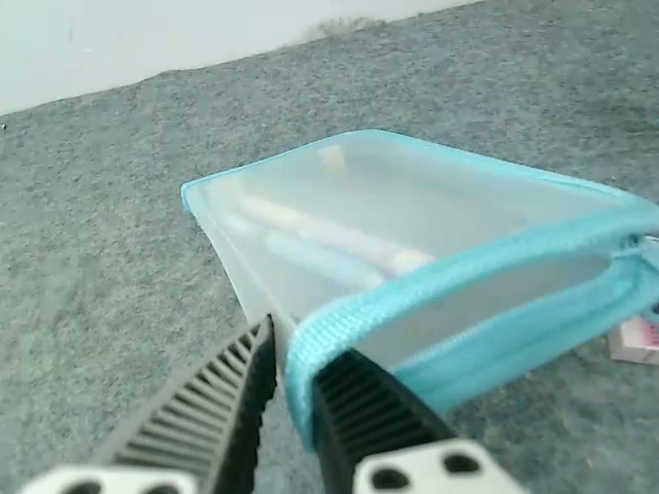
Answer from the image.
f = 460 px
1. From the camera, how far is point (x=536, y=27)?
approx. 37.3 cm
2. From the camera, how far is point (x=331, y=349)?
approx. 10.8 cm
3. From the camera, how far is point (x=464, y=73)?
approx. 34.8 cm
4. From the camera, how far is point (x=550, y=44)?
approx. 35.3 cm
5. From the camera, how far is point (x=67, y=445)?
approx. 20.8 cm
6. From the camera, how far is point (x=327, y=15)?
approx. 41.1 cm
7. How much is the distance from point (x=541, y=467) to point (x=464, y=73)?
approx. 27.7 cm
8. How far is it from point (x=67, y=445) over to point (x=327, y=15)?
approx. 37.4 cm
